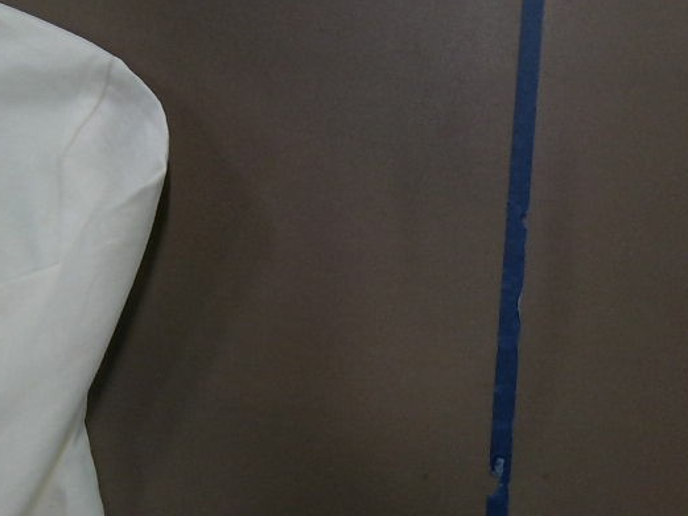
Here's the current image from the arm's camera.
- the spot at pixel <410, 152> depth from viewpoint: 292 mm
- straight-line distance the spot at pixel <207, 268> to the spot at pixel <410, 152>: 112 mm
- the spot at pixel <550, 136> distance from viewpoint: 289 mm
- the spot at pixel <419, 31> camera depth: 294 mm
